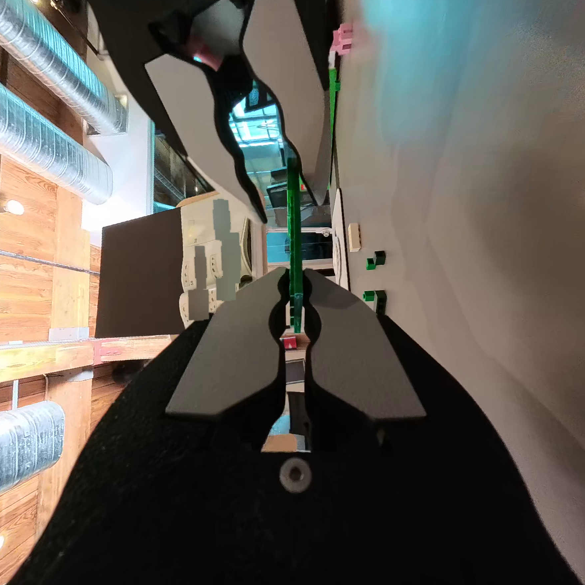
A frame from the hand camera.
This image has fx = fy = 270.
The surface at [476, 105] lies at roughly 0.10 m from the camera.
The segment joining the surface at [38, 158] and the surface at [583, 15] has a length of 3.16 m.
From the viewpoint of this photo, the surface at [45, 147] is 2.17 m away.
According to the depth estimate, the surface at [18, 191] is 2.55 m from the camera.
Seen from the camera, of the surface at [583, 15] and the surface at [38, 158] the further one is the surface at [38, 158].
